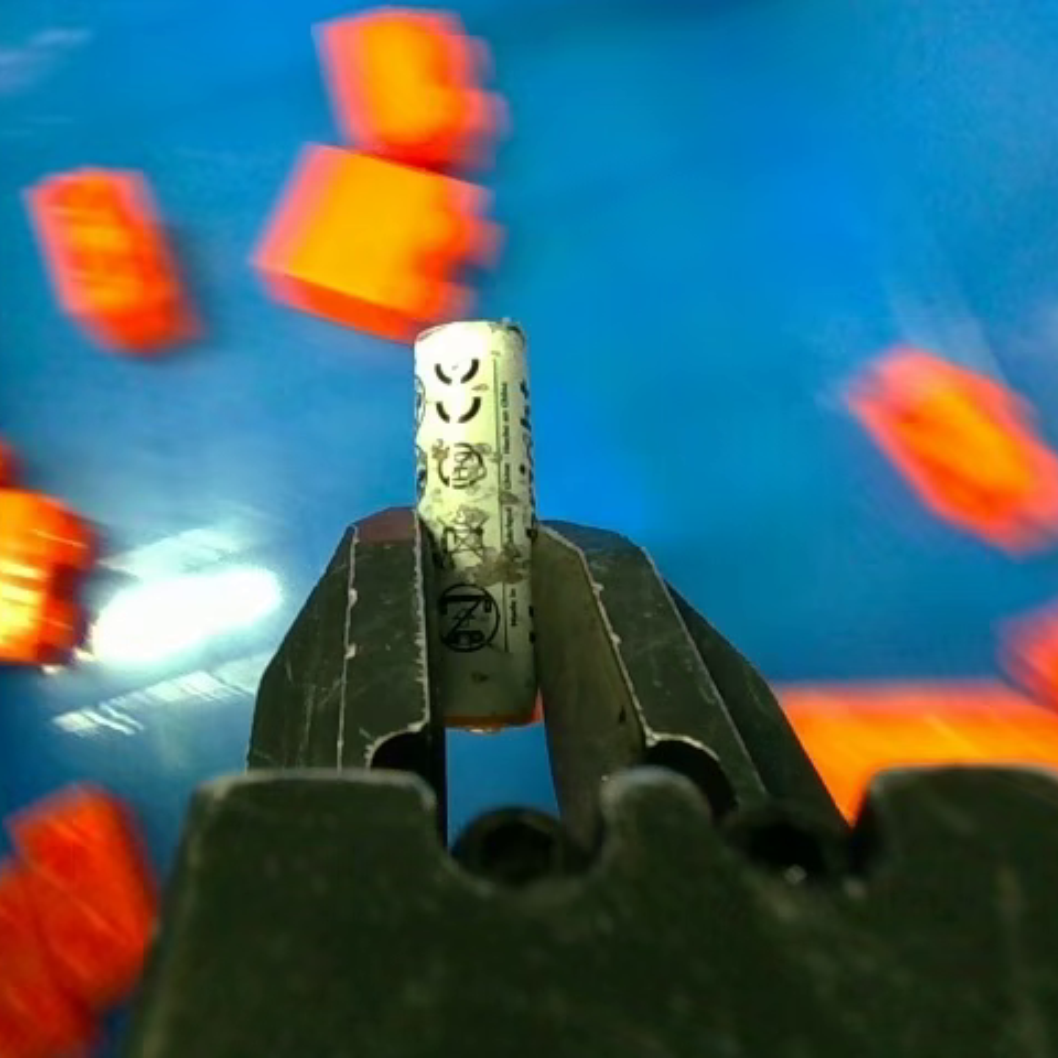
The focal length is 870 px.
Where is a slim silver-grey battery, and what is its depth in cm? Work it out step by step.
Location: (472, 364)
Opposite edges: (471, 322), (481, 727)
Apparent span = √((481 - 471)² + (727 - 322)²) = 405 px
True span ≈ 4.8 cm
Distance = focal length · true span / apparent span = 870 · 4.8 / 405 = 10.3 cm
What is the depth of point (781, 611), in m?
0.148
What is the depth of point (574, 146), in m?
0.182
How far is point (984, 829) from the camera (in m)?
0.055
